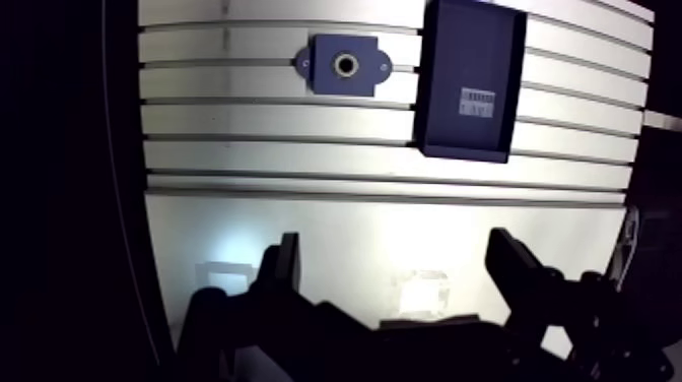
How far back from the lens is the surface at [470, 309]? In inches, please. 23.8
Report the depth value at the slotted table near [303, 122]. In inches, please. 19.5
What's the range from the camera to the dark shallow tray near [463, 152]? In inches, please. 19.1
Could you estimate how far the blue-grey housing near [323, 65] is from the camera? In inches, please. 17.6
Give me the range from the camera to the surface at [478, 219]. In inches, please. 21.4
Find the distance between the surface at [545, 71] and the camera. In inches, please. 18.6
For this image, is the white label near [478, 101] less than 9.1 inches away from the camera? Nope.
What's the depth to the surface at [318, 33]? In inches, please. 17.9
